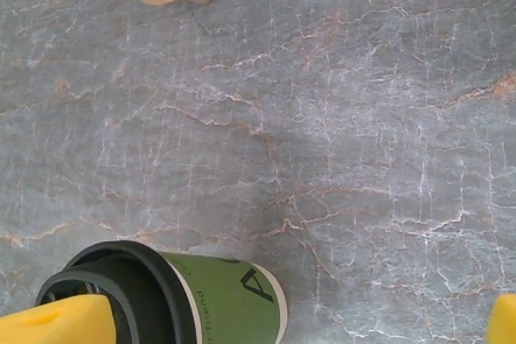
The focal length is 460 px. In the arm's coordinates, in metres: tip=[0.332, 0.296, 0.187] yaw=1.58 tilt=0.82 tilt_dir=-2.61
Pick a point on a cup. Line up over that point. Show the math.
Cup: at (199, 320)
Where the gripper would land: (454, 276)
Offset right in the image ≈ -0.089 m
Offset up in the image ≈ -0.015 m
Image right, in the arm's axes = (cos(yaw), sin(yaw)) = (cos(1.58), sin(1.58)) = (-0.009, 1.000)
Image up, in the arm's axes = (-sin(yaw), cos(yaw)) = (-1.000, -0.009)
Move = offset right × image right + offset up × image up = -0.089 × (-0.009, 1.000) + (-0.015) × (-1.000, -0.009) = (0.016, -0.089) m
New position = tip + move = (0.332, 0.296) + (0.016, -0.089) = (0.348, 0.207) m
Distance to move = √(0.016² + (-0.089)²) = 0.090 m
Lined up to begin with (within 0.02 m)? 0.090 ≥ 0.02, so no
